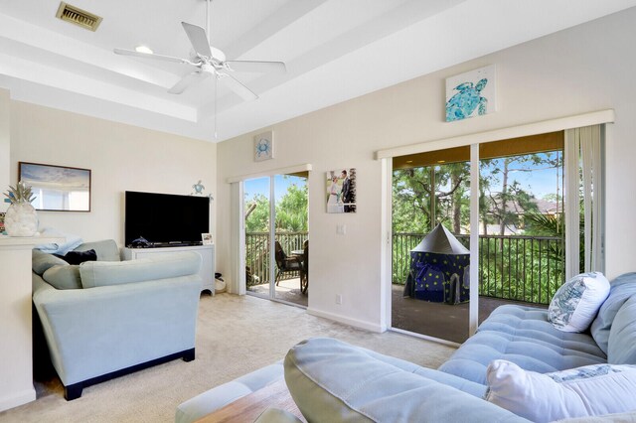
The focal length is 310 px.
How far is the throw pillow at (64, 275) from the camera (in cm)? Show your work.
Edge pixels: (42, 278), (80, 276)
Physical size ~ 26.4 cm
Size in the image = sqrt((80 - 42)**2 + (278 - 276)**2) = 38 px
Distance = focal length * physical size / size in the image = 310 * 26.4 / 38 = 215.4 cm
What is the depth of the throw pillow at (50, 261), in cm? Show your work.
Edge pixels: (32, 252), (67, 263)
Physical size ~ 29.7 cm
Size in the image = sqrt((67 - 32)**2 + (263 - 252)**2) = 37 px
Distance = focal length * physical size / size in the image = 310 * 29.7 / 37 = 248.8 cm
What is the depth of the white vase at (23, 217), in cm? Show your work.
Edge pixels: (21, 203), (21, 237)
Physical size ~ 22.0 cm
Size in the image = 237 - 203 = 34 px
Distance = focal length * physical size / size in the image = 310 * 22.0 / 34 = 200.6 cm
